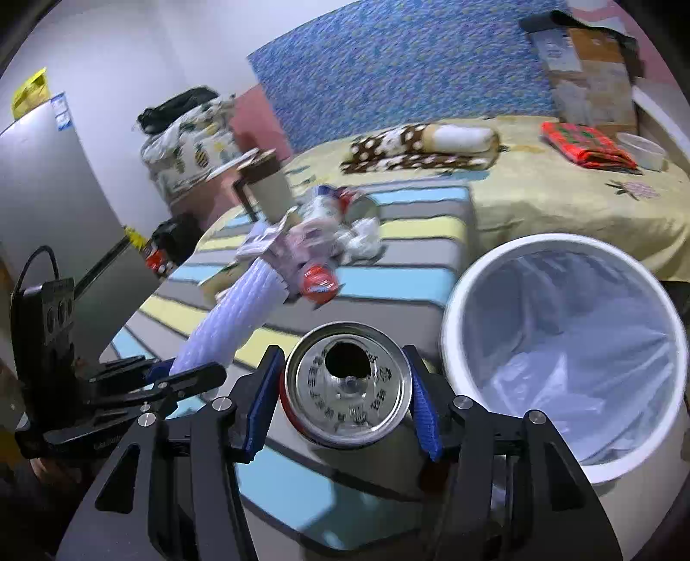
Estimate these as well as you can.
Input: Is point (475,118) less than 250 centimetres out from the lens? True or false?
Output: True.
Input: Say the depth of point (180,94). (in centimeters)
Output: 98.6 centimetres.
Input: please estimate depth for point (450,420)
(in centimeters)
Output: 7.0 centimetres.
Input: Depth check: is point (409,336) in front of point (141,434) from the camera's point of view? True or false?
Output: False.
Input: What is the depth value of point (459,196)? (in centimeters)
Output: 34.5 centimetres.
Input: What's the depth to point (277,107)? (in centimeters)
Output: 139.5 centimetres.
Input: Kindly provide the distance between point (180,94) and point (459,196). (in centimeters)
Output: 154.4 centimetres.
